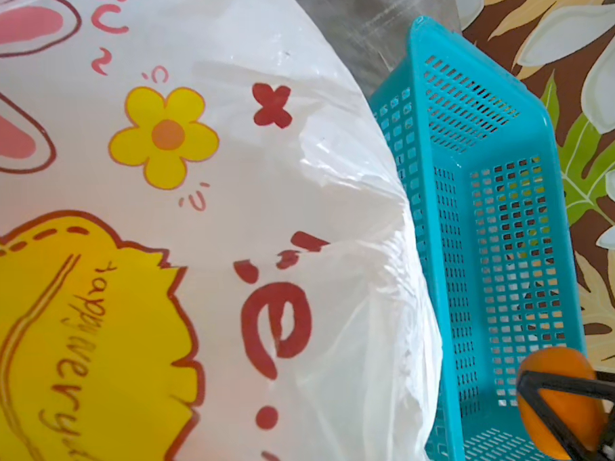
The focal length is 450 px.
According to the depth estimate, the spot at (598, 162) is 54.1cm from the camera.
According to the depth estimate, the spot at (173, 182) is 17.5cm from the camera.
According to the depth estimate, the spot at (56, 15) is 18.3cm from the camera.
